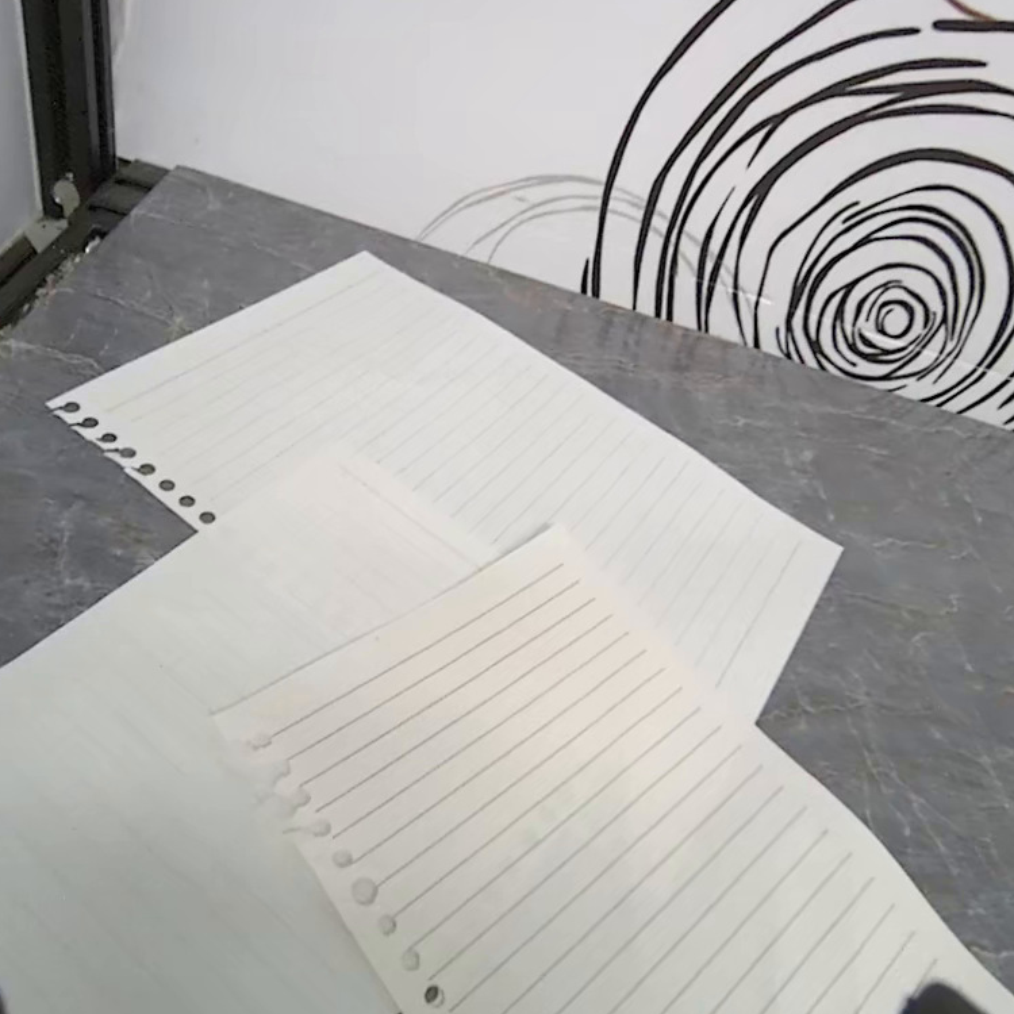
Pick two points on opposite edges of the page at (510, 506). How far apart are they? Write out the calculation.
Real size ≈ 25.4 cm
Edges: (183, 338), (790, 650)
Size in pixels = √((790 - 183)² + (650 - 338)²) = 682 px
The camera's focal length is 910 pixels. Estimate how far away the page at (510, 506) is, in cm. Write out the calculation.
Distance from the camera = focal length × real size / size in pixels = 910 × 25.4 / 682 = 33.9 cm
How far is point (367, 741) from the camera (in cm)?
25.7
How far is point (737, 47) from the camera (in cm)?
42.4
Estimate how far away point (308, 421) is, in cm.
34.3
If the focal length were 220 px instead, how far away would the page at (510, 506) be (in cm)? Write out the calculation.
Distance from the camera = focal length × real size / size in pixels = 220 × 25.4 / 682 = 8.2 cm
